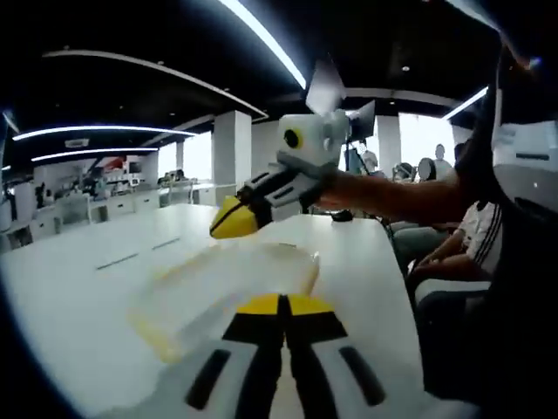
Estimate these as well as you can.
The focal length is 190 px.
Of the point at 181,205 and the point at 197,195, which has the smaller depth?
The point at 181,205, by the look of it.
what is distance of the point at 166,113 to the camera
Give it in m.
I'd say 3.49 meters.
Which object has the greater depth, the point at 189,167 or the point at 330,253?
The point at 189,167 is further away.
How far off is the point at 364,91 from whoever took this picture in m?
Roughly 3.13 meters.
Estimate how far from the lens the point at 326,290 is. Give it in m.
Close to 0.27 meters.
